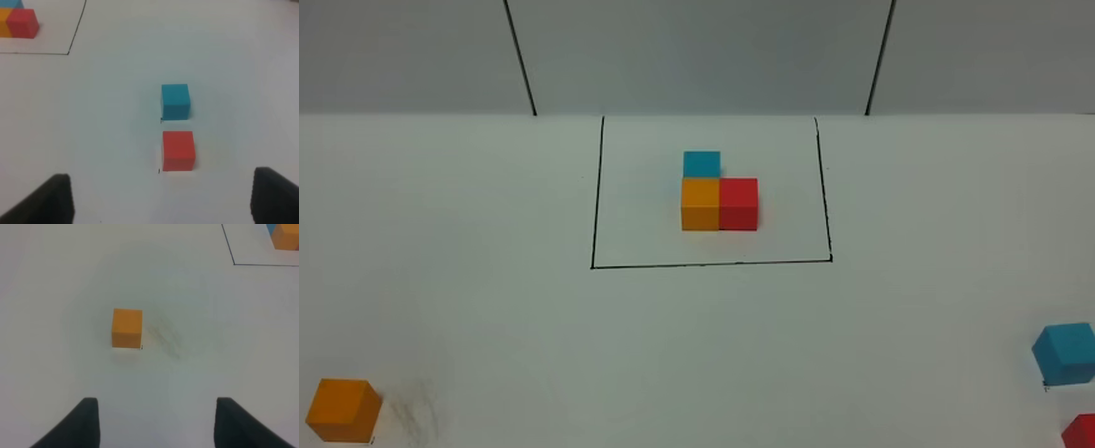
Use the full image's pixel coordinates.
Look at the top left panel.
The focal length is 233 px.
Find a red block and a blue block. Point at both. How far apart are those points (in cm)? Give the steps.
Red block: at (177, 149), depth ≈ 28.0 cm
Blue block: at (176, 100), depth ≈ 32.7 cm
Difference in the image plane ≈ 5.9 cm
Depth difference = 32.7 - 28.0 = 4.7 cm
Distance = √(difference in the image plane² + depth difference²) = √(5.9² + 4.7²) = 7.5 cm
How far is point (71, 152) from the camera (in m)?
0.31
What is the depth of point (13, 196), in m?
0.27
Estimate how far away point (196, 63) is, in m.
0.44
